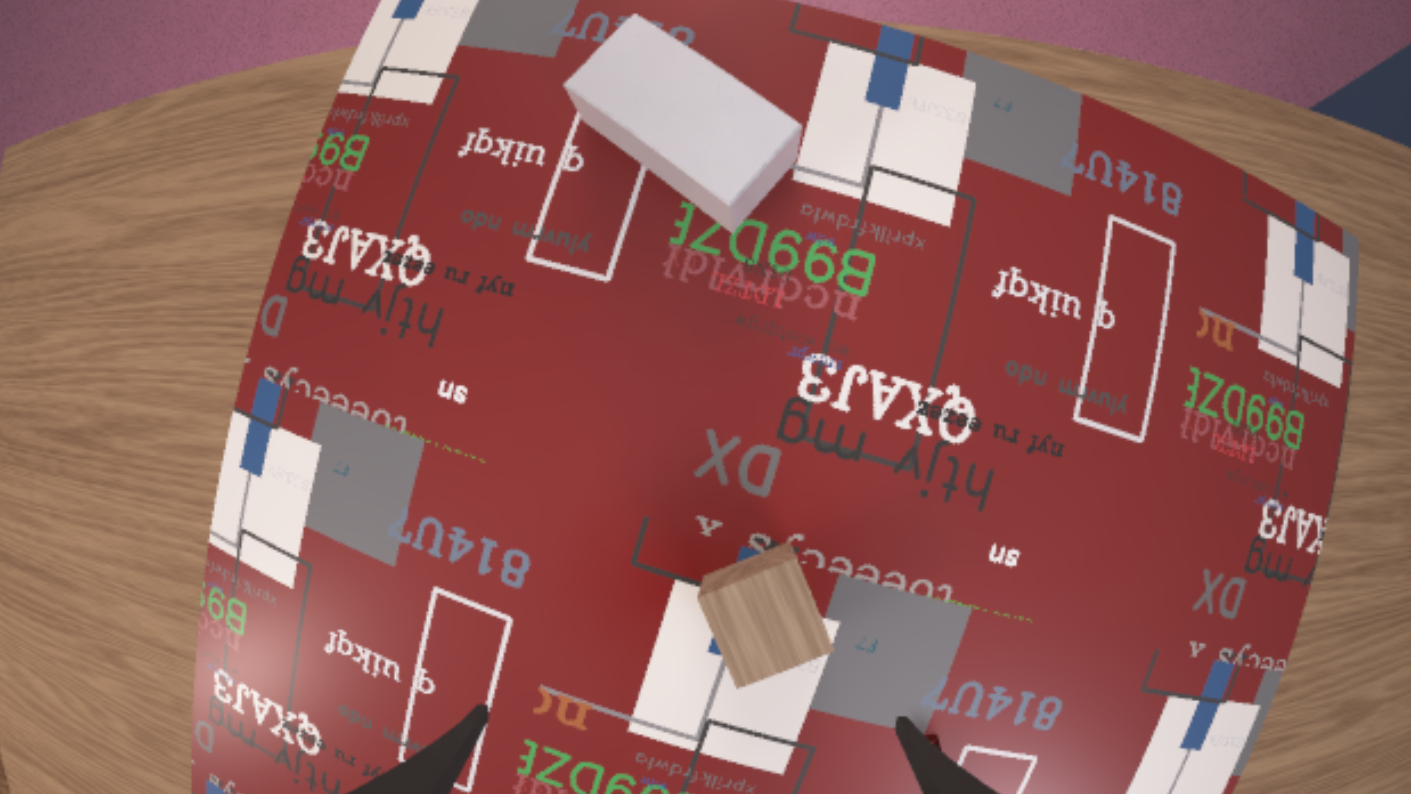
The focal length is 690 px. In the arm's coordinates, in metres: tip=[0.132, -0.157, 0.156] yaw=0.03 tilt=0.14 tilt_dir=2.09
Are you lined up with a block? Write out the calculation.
Block: pixel (764, 614)
Where the gripper would land: (706, 653)
Offset right in the picture ~ 0.017 m
Offset up in the picture ~ 0.022 m
Picture right, in the arm's axes = (cos(yaw), sin(yaw)) = (cos(0.03), sin(0.03)) = (1.000, 0.030)
Picture up, in the arm's axes = (-sin(yaw), cos(yaw)) = (-0.030, 1.000)
Move = offset right * picture right + offset up * picture up = 0.017 * (1.000, 0.030) + 0.022 * (-0.030, 1.000) = (0.016, 0.023) m
Goal = tip + move = (0.132, -0.157) + (0.016, 0.023) = (0.148, -0.134) m
Distance to move = sqrt(0.016**2 + 0.023**2) = 0.028 m
Lined up (within 0.02 m)? 0.028 >= 0.02, so no
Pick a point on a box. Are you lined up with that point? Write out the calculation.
Box: pixel (684, 119)
Where the gripper would land: (706, 653)
Offset right in the picture ~ -0.009 m
Offset up in the picture ~ 0.162 m
Picture right, in the arm's axes = (cos(yaw), sin(yaw)) = (cos(0.03), sin(0.03)) = (1.000, 0.030)
Picture up, in the arm's axes = (-sin(yaw), cos(yaw)) = (-0.030, 1.000)
Move = offset right * picture right + offset up * picture up = -0.009 * (1.000, 0.030) + 0.162 * (-0.030, 1.000) = (-0.014, 0.162) m
Goal = tip + move = (0.132, -0.157) + (-0.014, 0.162) = (0.118, 0.005) m
Distance to move = sqrt((-0.014)**2 + 0.162**2) = 0.163 m
Lined up (within 0.02 m)? 0.163 >= 0.02, so no
